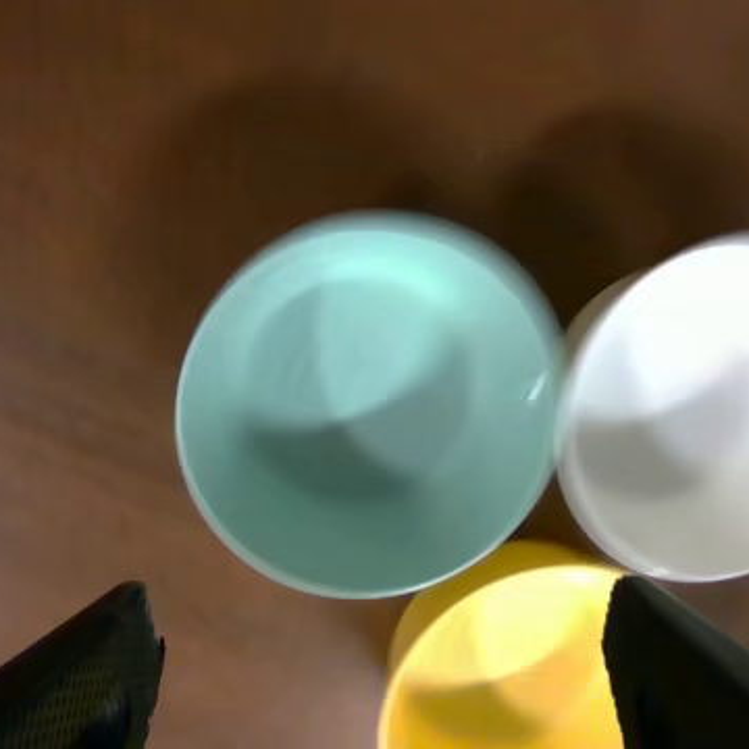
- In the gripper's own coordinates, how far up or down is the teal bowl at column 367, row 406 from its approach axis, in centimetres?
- The gripper's vertical error to the teal bowl at column 367, row 406, expressed in its own frame, is 5.3 centimeters down.
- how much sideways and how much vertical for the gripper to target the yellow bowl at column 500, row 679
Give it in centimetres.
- To center the yellow bowl at column 500, row 679 on the tool axis, the gripper moves 4.8 centimeters to the right and 17.3 centimeters down.
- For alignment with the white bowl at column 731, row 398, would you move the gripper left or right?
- The white bowl at column 731, row 398 lies to the gripper's right.
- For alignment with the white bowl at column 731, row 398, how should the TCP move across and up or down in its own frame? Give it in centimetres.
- Aligning the claw with the white bowl at column 731, row 398 in the gripper frame takes 14.3 centimeters to the right and 5.9 centimeters down.
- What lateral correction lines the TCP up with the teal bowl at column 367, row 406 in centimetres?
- In the left-right direction, the teal bowl at column 367, row 406 is displaced from the claw by 0.8 centimeters to the left.
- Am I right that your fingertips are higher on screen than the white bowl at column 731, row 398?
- No.
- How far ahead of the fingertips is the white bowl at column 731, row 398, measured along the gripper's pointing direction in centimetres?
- Along the tool axis, the white bowl at column 731, row 398 sits beyond the tool tip by 17.7 centimeters.
